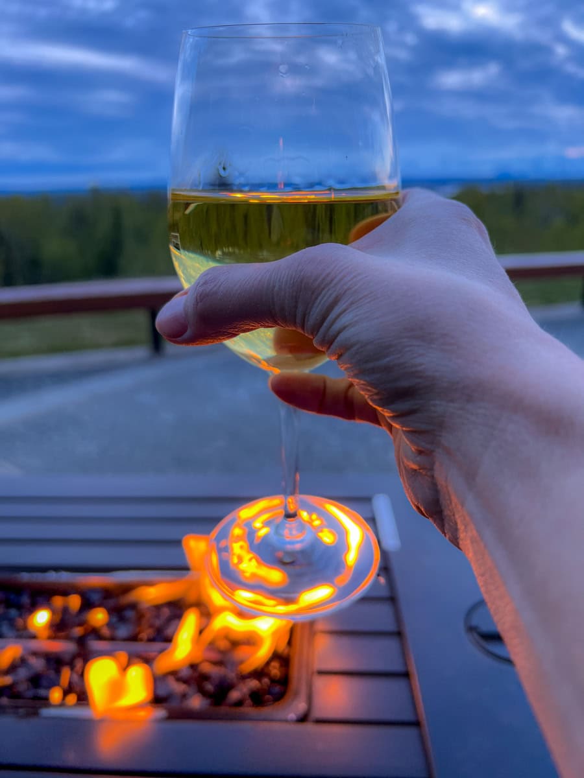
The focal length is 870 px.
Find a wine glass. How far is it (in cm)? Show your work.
Pixel: (271, 206)
Endpoints: (276, 24), (289, 617)
Apparent span = √((289 − 276)² + (617 − 24)²) = 593 px
Real span ≈ 20.5 cm
Depth = focal length × real span ÷ apparent span = 870 × 20.5 ÷ 593 = 30.1 cm
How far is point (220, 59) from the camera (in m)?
0.295
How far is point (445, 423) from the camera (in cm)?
28.4
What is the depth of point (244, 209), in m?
0.293
